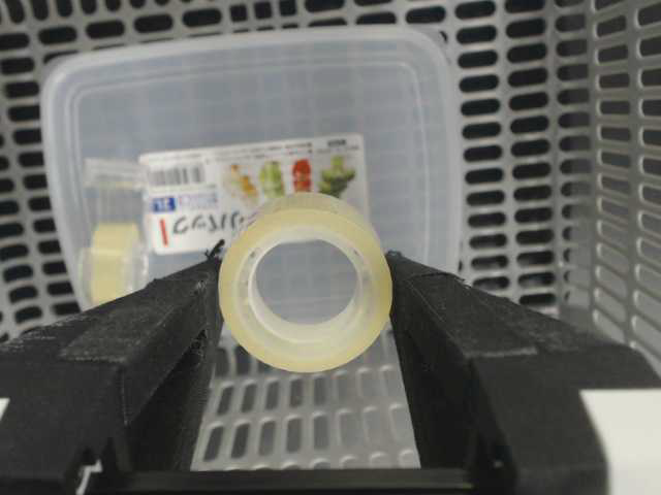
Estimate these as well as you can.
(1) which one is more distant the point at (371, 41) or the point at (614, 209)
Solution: The point at (614, 209) sits farther back.
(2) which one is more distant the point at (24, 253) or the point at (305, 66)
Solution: The point at (24, 253) sits farther back.
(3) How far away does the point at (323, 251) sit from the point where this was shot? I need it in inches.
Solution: Depth: 13.7 inches.
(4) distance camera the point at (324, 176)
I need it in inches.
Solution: 13.3 inches.
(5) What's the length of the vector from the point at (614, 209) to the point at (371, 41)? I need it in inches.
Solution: 7.1 inches or so.
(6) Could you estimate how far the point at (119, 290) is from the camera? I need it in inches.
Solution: Close to 12.5 inches.
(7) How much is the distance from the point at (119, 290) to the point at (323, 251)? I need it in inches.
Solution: Straight line: 4.2 inches.
